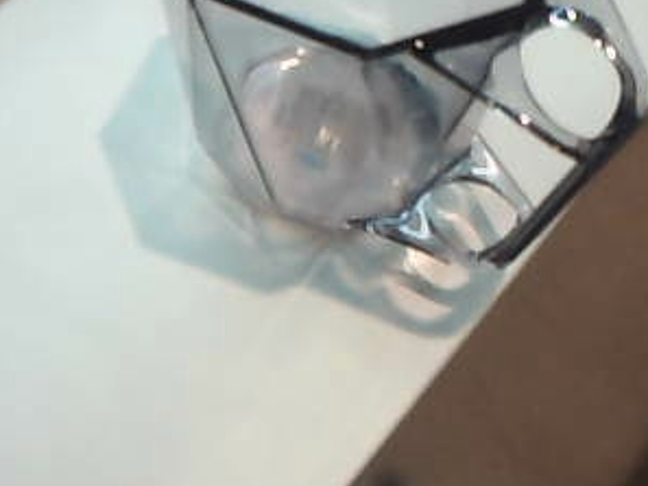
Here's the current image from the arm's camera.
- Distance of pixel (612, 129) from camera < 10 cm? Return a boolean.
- False
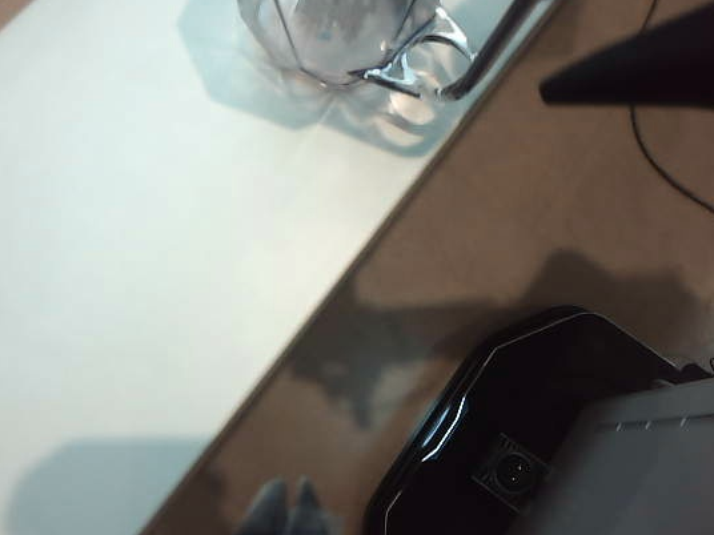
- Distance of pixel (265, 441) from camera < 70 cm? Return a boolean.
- False
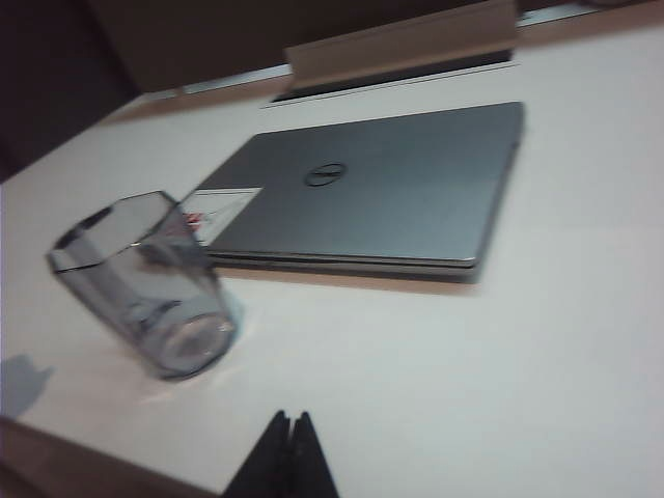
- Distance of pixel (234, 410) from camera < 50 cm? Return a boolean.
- True
